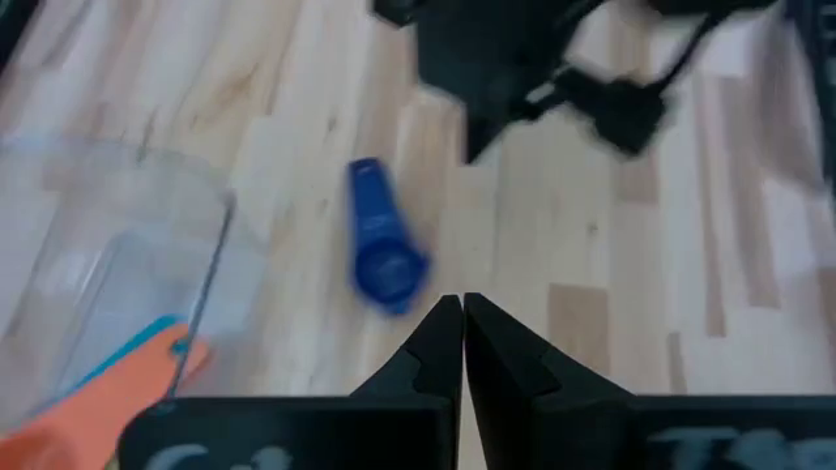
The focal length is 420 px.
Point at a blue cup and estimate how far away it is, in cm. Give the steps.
Pixel: (389, 263)
Edges: (386, 173), (392, 314)
Span in the image = √((392 - 386)² + (314 - 173)²) = 141 px
True span ≈ 10.9 cm
Depth = focal length × true span / span in the image = 420 × 10.9 / 141 = 32.5 cm
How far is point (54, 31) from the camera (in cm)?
39.4
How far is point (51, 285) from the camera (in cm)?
32.0
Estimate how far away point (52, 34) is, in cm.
39.4
